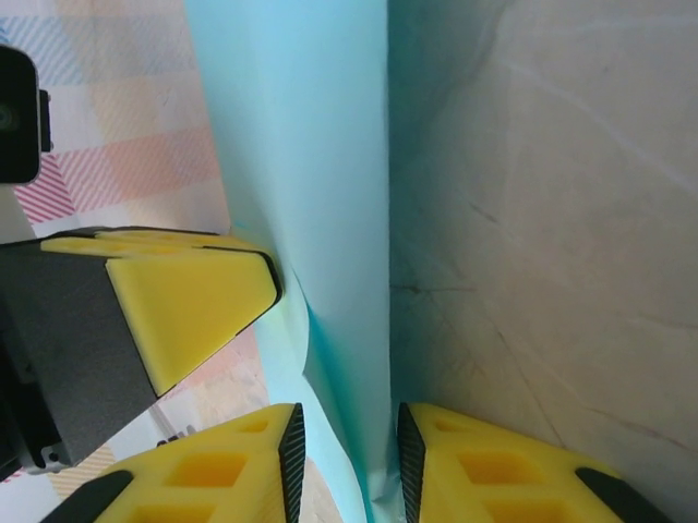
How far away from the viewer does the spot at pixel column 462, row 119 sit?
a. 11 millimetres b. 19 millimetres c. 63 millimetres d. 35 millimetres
c
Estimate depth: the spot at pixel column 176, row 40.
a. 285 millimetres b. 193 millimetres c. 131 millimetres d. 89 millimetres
c
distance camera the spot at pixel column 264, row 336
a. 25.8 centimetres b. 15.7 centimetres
b
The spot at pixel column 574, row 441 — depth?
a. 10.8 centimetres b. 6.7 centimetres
b
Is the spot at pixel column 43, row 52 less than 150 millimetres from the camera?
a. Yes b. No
b
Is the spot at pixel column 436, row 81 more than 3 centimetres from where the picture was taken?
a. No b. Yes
b
